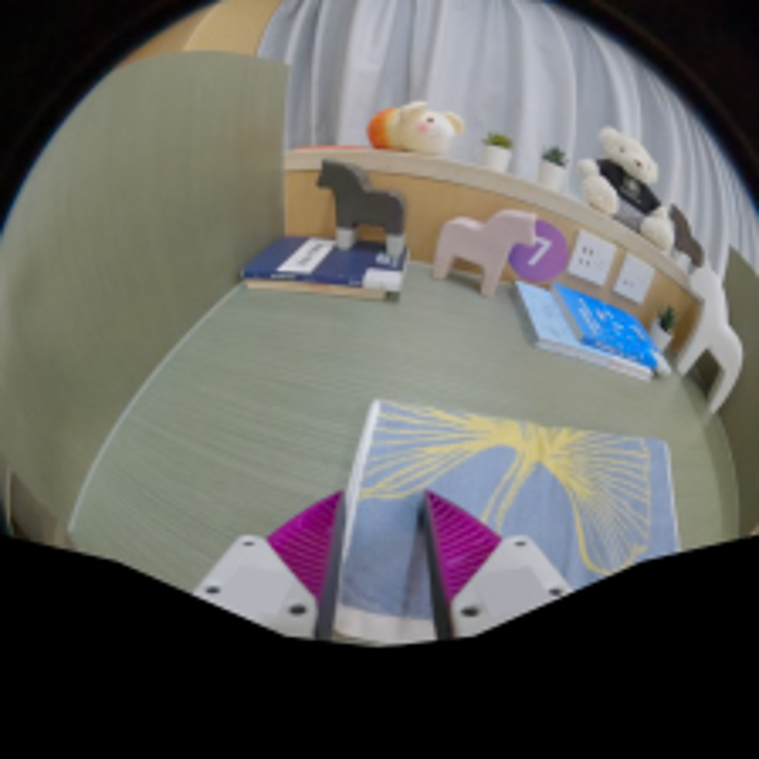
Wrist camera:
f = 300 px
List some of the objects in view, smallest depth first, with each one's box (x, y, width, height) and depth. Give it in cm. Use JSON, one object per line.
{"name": "blue book with yellow flower", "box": [335, 400, 343, 244], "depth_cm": 18.2}
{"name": "light blue book", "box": [515, 281, 136, 99], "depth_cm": 35.7}
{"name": "small potted plant", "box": [539, 146, 27, 47], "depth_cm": 36.0}
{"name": "bright blue book", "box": [552, 285, 105, 84], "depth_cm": 37.5}
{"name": "dark gray horse figurine", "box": [319, 159, 88, 102], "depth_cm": 37.6}
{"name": "pink horse figurine", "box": [434, 210, 101, 88], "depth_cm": 38.1}
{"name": "white wall socket", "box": [566, 230, 51, 55], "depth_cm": 38.9}
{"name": "dark blue book", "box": [241, 237, 166, 61], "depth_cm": 39.5}
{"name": "small potted plant", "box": [481, 132, 31, 41], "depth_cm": 41.2}
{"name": "purple round sign", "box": [508, 220, 61, 61], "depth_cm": 42.9}

